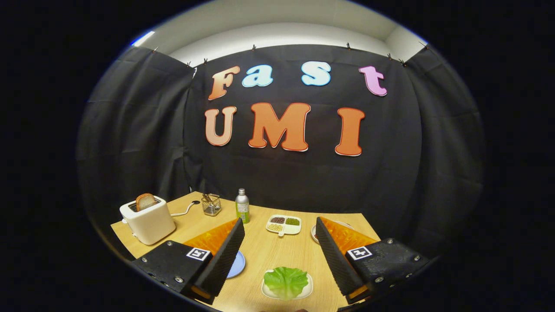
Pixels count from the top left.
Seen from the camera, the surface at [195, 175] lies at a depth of 111 centimetres.
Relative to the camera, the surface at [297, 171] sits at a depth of 84 centimetres.
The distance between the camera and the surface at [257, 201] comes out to 93 centimetres.
